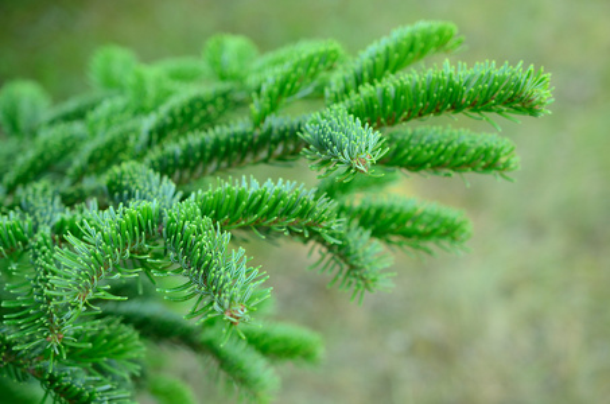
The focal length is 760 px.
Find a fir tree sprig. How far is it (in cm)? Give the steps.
Location: (453, 94)
Endpoints: (342, 103), (547, 86)
Apparent span = sqrt((547 - 342)**2 + (103 - 86)**2) = 206 px
Physical span ~ 9.0 cm
Depth = focal length * physical span / apparent span = 760 * 9.0 / 206 = 33.2 cm
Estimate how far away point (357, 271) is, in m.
0.359
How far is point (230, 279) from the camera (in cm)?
28.3
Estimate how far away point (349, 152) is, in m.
0.297
